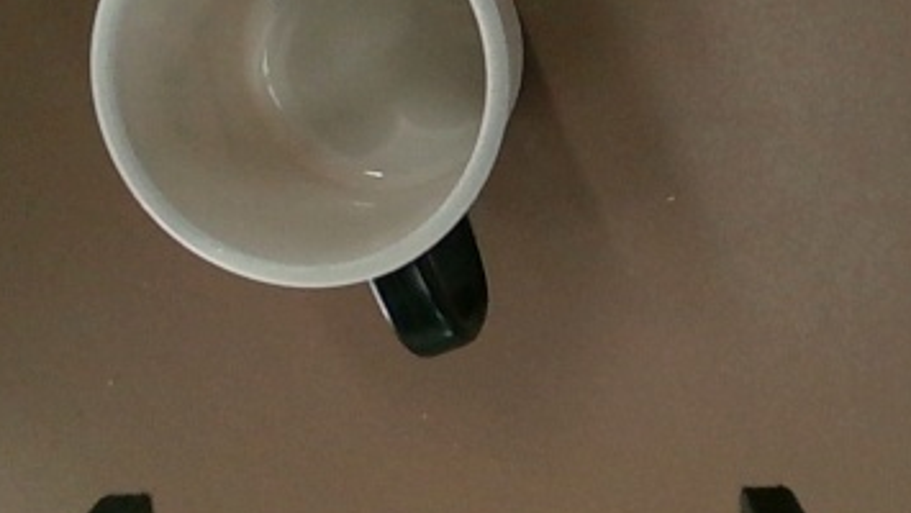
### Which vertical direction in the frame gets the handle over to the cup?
Up.

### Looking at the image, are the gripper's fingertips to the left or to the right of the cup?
Right.

